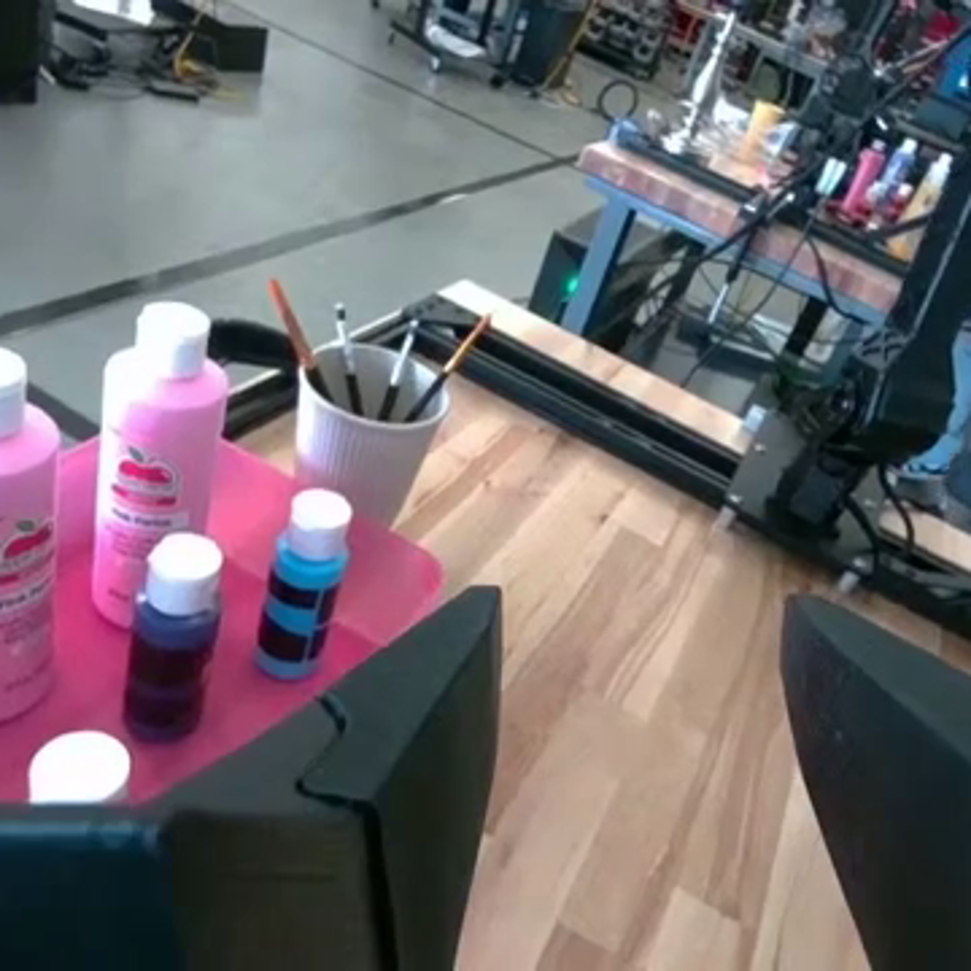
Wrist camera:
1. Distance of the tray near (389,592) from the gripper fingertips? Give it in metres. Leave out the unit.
0.368
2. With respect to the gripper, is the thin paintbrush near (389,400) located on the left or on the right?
left
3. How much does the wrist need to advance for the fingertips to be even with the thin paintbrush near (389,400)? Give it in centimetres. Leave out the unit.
40.2
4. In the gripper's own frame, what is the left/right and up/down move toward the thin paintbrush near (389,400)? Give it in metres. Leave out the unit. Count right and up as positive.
[-0.115, -0.069]
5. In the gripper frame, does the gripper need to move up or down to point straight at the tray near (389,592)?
down
